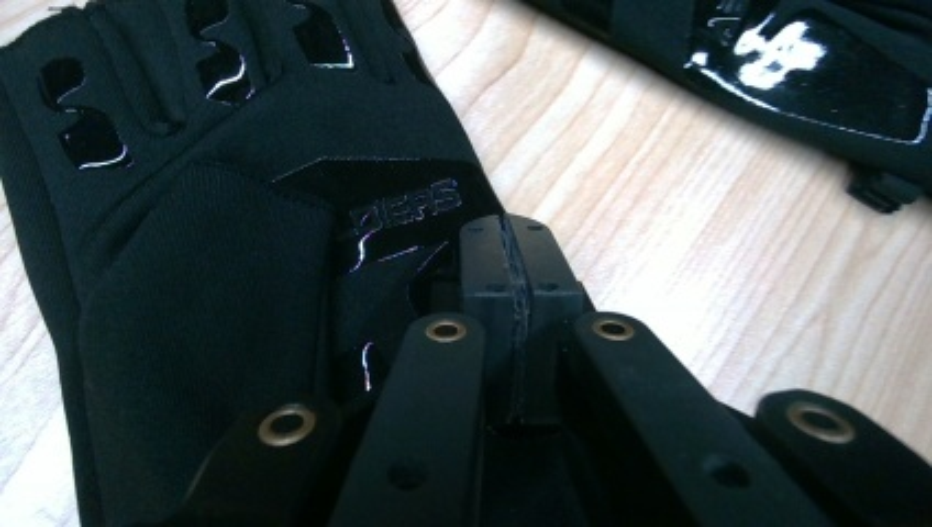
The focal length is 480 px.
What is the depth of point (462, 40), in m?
0.14
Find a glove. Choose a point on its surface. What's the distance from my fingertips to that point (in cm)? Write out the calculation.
Where the fingertips would meet: at (508, 272), depth ≈ 11.2 cm
Glove: at (245, 181), depth ≈ 10.2 cm
Forward = object depth − fingertip depth = 10.2 − 11.2 = -1.0 cm
Right of the fingertips ≈ -5.7 cm
Down from the fingertips ≈ -2.0 cm
Total distance = √(forward² + right² + down²) = √((-1.0)² + (-5.7)² + (-2.0)²) = 6.1 cm
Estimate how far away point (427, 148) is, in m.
0.11
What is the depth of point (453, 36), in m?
0.14
